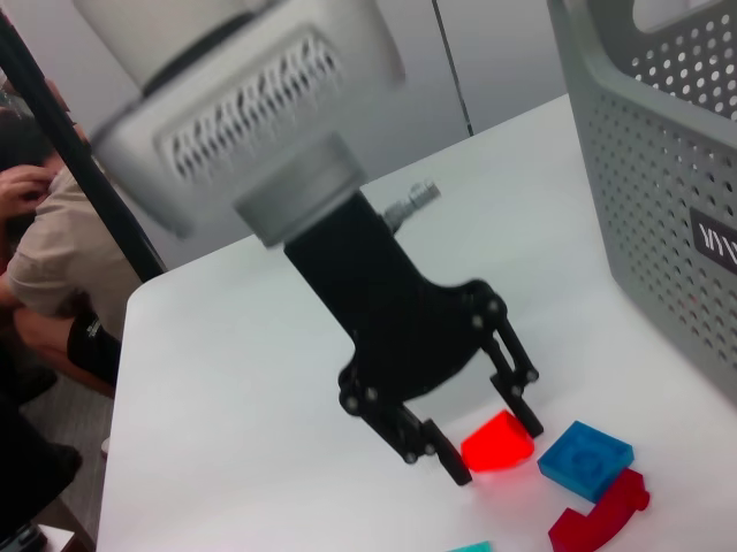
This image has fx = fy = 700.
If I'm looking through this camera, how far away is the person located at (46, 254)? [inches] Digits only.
51.2
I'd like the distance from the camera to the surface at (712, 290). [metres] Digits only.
0.307
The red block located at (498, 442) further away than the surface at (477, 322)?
yes
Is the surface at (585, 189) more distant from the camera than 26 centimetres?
yes
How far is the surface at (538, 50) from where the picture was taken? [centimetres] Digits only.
75.6
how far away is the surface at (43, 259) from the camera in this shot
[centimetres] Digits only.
130.5
